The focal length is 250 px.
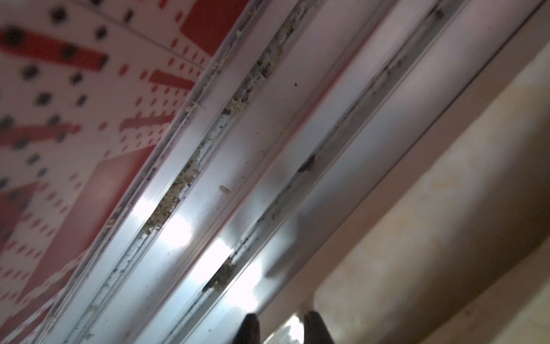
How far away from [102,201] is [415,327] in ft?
0.455

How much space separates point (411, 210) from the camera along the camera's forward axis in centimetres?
8.5

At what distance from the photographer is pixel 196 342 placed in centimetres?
11.5

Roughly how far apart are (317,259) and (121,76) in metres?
0.085

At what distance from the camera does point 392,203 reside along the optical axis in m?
0.086

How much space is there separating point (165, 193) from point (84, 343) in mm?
107

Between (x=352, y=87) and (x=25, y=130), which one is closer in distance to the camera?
(x=25, y=130)

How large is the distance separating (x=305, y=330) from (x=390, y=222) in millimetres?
46

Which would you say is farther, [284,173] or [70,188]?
[284,173]

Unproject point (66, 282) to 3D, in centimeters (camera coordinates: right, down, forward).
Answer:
(-11.8, 5.9, 14.1)

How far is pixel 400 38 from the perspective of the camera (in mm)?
89

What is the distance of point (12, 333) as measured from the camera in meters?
0.114

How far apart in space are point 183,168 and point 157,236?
0.129ft

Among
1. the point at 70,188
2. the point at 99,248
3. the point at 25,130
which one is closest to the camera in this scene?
the point at 25,130

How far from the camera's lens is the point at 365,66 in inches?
3.57

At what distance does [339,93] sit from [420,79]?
2.9cm

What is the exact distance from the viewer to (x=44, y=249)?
8.7cm

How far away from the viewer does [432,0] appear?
86 millimetres

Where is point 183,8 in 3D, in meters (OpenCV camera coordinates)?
(-0.024, -0.039, 0.068)

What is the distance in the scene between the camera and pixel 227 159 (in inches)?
4.98

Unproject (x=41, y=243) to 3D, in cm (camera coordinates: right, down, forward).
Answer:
(-7.6, 2.2, 8.1)

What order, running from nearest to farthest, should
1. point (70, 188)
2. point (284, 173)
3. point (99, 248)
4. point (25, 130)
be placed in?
point (25, 130) < point (70, 188) < point (284, 173) < point (99, 248)

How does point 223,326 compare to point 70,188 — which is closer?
point 70,188
